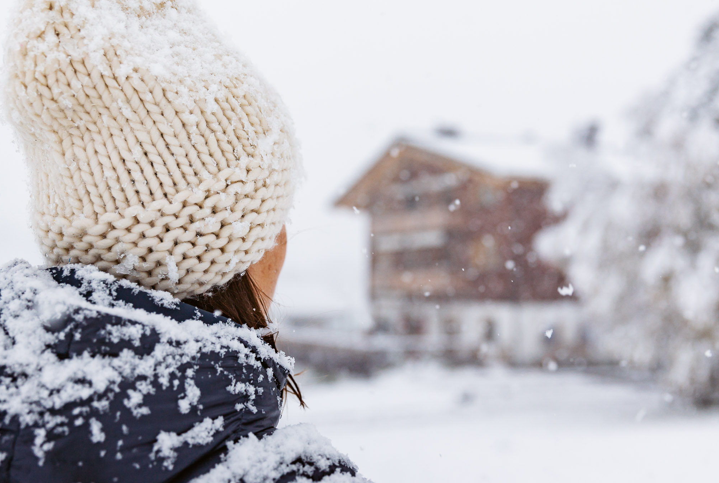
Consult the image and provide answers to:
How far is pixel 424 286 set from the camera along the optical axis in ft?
61.3

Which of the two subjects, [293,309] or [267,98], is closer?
[267,98]

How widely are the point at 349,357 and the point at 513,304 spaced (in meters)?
6.39

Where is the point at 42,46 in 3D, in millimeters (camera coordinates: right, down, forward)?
(-520, -320, 842)

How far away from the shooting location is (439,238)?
19.0m

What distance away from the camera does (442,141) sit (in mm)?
20291

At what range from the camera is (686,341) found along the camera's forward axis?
9800mm

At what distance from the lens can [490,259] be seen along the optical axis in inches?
719

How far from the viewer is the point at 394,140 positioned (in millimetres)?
19176

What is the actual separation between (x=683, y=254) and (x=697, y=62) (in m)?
3.97

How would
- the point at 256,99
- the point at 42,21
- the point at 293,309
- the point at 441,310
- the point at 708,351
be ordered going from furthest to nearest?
the point at 441,310 → the point at 708,351 → the point at 293,309 → the point at 256,99 → the point at 42,21

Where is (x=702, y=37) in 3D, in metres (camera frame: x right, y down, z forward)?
(7.13, -4.24, 10.30)

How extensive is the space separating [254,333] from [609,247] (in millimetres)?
11455

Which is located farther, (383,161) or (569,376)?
(383,161)

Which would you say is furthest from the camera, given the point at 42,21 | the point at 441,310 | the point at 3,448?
the point at 441,310

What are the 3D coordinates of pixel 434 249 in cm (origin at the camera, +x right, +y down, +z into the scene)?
(283, 32, 1908)

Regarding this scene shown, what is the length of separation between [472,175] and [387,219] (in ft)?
12.8

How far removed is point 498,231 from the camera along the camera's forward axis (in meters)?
17.8

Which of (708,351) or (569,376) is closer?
(708,351)

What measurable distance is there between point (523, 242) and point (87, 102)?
18226 mm

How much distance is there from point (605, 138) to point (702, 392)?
7697mm

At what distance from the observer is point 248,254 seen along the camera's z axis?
1039 millimetres

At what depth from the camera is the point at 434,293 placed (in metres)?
19.1
